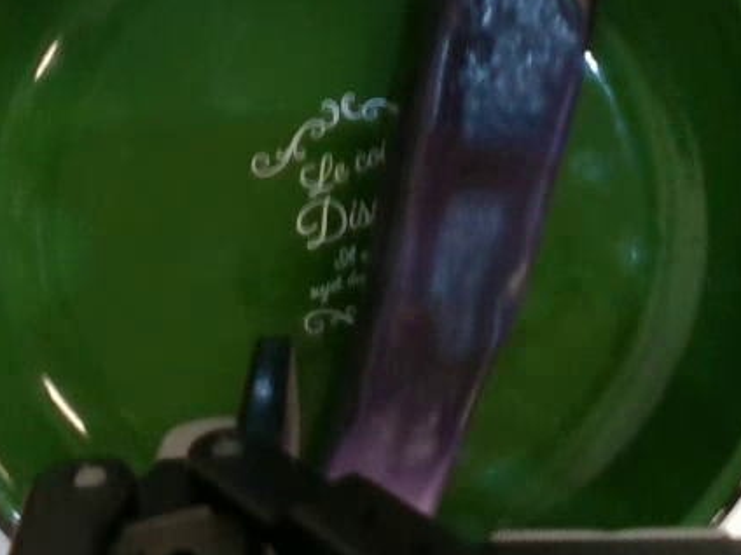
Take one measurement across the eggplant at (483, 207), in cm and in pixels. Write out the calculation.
Real size ~ 3.6 cm
Opposite edges: (398, 187), (544, 222)
Size in pixels = sqrt((544 - 398)**2 + (222 - 187)**2) = 150 px
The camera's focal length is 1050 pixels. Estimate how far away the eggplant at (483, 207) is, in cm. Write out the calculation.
Depth = focal length * real size / size in pixels = 1050 * 3.6 / 150 = 25.2 cm
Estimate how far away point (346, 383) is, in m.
0.267
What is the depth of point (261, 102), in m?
0.281
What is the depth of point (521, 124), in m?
0.251
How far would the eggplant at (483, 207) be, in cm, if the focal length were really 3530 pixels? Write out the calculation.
Depth = focal length * real size / size in pixels = 3530 * 3.6 / 150 = 84.7 cm
